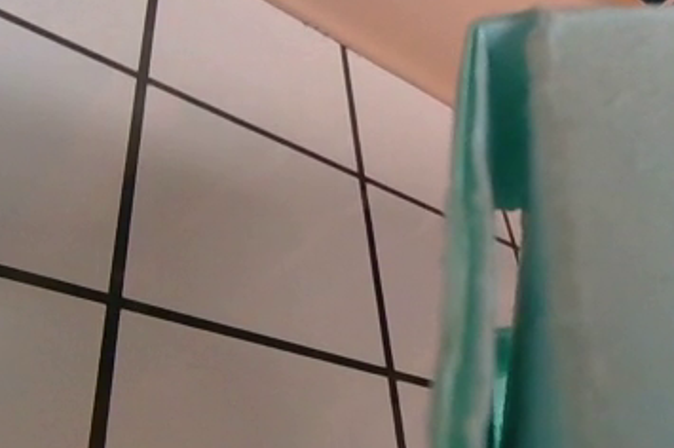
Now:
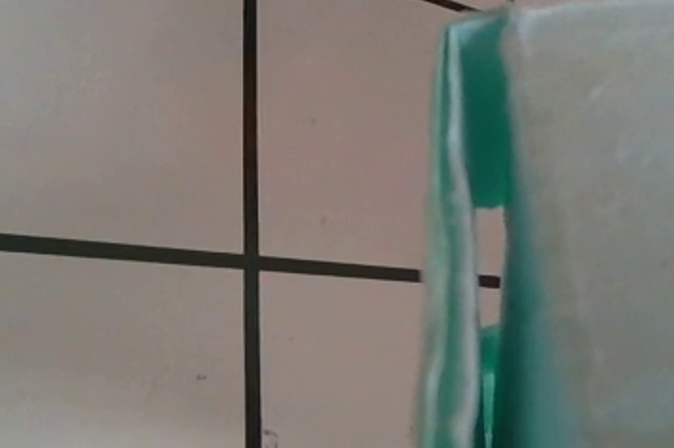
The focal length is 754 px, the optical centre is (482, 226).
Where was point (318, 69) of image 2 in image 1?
[177, 439]
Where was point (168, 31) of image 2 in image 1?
[3, 409]
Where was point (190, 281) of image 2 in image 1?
out of view
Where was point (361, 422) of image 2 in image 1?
out of view
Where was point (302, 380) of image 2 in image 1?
out of view
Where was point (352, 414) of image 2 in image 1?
out of view
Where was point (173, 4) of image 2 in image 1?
[15, 377]
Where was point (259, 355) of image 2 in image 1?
out of view
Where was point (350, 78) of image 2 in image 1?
[213, 447]
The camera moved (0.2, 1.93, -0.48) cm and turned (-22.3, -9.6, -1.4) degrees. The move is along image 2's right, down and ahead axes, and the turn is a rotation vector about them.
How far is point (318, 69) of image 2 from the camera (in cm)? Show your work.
In image 1: (177, 439)
Lens distortion: small
With the camera's turn undone = (177, 439) rotated by (22.3, 9.6, 1.4) degrees = (322, 131)
Parallax in y = 131 - 69 = 62 px
Pixels from centre = 131 - 226 = -95 px
Depth = (focal length * move down - pixels from centre * move ahead) / parallax = (754 * 1.93 - (-95) * (-0.48)) / 62 = (1455.22 - 45.6) / 62 = 1409.62 / 62 = 22.7 cm
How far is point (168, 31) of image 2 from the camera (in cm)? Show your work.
In image 1: (3, 409)
Lens distortion: small
With the camera's turn undone = (3, 409) rotated by (22.3, 9.6, 1.4) degrees = (170, 99)
Parallax in y = 99 - 31 = 68 px
Pixels from centre = 99 - 226 = -127 px
Depth = (focal length * move down - pixels from centre * move ahead) / parallax = (754 * 1.93 - (-127) * (-0.48)) / 68 = (1455.22 - 60.96) / 68 = 1394.26 / 68 = 20.5 cm
